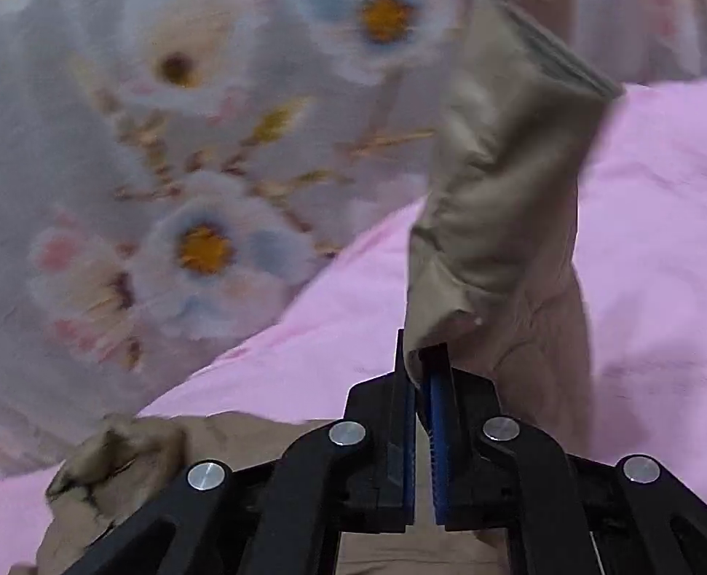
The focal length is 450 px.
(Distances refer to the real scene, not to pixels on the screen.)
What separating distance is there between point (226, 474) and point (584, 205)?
0.410 m

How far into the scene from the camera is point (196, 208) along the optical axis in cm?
45.0

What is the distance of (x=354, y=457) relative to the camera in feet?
0.252

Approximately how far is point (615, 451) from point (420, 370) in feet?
0.600

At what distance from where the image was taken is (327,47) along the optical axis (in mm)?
378

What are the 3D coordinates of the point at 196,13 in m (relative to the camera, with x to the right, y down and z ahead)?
(-0.154, -0.241, 0.340)

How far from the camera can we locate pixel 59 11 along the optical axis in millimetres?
304

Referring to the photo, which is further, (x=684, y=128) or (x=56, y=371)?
(x=56, y=371)

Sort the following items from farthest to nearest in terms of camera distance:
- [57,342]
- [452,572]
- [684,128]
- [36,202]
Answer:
[57,342], [36,202], [684,128], [452,572]

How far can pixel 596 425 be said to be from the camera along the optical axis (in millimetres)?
229

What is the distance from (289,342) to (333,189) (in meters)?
0.173

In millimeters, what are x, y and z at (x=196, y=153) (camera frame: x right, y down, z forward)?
(-160, -127, 416)

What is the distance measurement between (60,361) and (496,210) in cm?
62.0

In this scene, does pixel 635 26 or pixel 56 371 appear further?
pixel 56 371

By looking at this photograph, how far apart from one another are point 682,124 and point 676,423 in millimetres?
306

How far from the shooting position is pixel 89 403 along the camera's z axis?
56.2 centimetres

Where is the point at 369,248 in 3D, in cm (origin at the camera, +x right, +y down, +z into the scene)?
(1.8, -4.2, 49.5)

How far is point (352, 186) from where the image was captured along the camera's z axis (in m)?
0.471

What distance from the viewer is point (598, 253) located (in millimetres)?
335

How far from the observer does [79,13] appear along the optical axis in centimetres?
31.1

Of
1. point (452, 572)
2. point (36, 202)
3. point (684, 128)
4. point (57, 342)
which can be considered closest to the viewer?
point (452, 572)

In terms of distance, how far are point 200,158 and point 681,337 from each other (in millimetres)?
438

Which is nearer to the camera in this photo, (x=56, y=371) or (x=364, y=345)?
(x=364, y=345)
